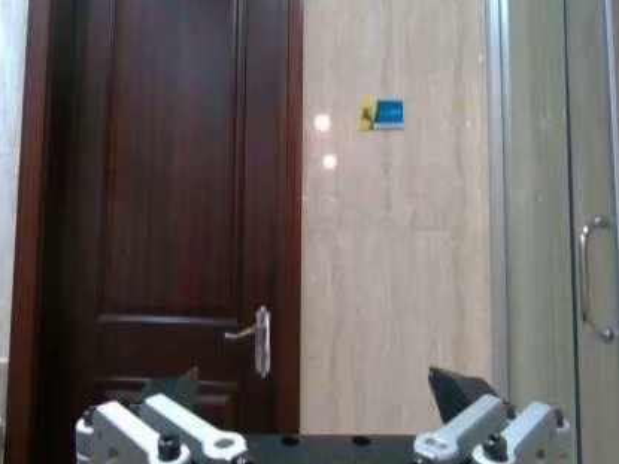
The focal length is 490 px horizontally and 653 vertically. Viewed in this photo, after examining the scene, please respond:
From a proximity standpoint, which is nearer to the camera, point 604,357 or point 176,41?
point 604,357

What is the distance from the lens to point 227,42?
1.49m

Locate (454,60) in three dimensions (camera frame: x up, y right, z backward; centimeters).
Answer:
(35.8, 40.0, -135.6)

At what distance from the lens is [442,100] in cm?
134.9

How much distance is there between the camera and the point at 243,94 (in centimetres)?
146.9

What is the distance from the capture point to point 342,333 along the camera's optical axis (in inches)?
51.34

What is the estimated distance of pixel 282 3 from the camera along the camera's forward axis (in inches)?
54.52

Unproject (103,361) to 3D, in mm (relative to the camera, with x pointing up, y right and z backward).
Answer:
(-288, -612, -1417)

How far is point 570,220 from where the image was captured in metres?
0.93

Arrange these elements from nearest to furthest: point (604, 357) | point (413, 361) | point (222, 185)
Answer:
1. point (604, 357)
2. point (413, 361)
3. point (222, 185)

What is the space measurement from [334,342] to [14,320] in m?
0.90

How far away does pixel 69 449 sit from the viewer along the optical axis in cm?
139.4

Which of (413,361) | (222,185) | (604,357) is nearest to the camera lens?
(604,357)

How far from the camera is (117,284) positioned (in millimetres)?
1437

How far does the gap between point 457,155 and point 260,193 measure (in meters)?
0.56

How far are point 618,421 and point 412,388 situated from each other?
52.6 cm

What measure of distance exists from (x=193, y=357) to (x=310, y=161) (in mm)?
545

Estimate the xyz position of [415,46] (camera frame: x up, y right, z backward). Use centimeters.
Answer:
(39.0, 29.5, -136.4)

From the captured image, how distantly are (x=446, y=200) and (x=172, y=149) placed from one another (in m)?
0.81

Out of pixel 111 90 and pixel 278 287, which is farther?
pixel 111 90

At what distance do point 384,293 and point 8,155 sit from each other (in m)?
1.13

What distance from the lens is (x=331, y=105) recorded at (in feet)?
4.47

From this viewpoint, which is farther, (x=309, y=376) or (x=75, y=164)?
(x=75, y=164)
